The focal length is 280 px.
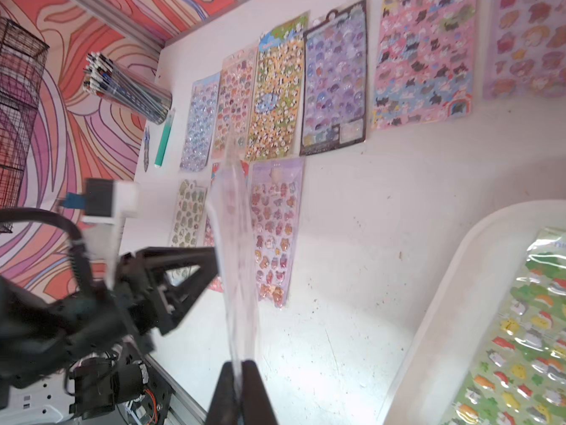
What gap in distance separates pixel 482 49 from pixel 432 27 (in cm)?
6.3

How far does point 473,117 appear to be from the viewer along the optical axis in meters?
0.327

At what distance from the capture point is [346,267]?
36.6 cm

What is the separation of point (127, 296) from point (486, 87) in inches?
15.65

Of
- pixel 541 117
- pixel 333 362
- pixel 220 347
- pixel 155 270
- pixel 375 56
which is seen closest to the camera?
pixel 155 270

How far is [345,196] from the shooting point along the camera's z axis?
1.265 feet

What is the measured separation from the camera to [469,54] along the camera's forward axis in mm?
340

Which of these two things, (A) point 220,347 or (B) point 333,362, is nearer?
(B) point 333,362

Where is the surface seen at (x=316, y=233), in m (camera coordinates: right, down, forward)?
(0.042, 0.027, 0.397)

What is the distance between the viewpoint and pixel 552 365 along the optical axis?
26.1cm

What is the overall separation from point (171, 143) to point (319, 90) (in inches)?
15.40

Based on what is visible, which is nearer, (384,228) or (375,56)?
(384,228)

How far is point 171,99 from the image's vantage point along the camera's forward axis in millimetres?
692

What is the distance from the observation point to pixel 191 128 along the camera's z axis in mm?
622

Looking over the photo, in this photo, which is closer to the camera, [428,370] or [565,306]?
[565,306]

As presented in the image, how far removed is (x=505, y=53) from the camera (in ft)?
1.061

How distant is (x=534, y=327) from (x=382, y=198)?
0.164 m

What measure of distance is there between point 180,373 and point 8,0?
0.812 metres

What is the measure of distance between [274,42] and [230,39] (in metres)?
0.140

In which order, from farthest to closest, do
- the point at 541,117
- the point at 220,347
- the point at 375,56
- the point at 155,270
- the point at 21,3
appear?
the point at 21,3
the point at 220,347
the point at 375,56
the point at 541,117
the point at 155,270

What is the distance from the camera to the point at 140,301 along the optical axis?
0.239m

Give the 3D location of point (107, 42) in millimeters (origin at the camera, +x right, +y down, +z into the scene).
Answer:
(-472, -427, 701)

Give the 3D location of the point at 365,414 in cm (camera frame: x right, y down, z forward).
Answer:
(8.6, 20.4, 32.2)
